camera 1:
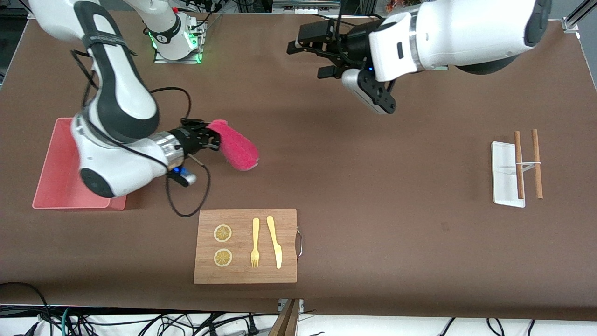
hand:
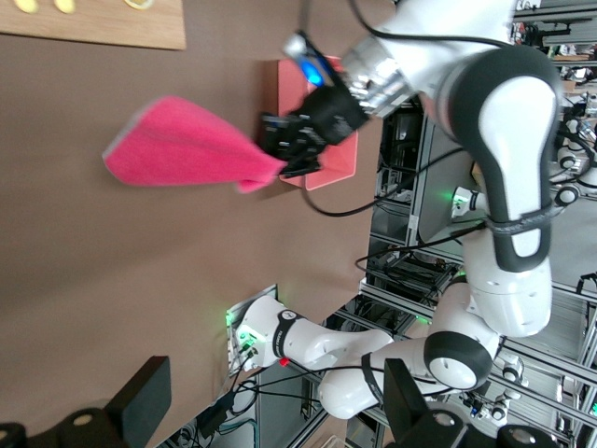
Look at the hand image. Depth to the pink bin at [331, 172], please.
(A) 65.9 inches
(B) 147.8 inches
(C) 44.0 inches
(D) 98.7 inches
C
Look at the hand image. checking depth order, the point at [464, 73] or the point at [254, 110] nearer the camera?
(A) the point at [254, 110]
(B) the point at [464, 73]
B
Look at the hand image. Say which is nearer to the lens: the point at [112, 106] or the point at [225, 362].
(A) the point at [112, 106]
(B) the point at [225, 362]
A
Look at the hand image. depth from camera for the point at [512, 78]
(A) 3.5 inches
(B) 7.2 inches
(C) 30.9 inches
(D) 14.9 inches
D
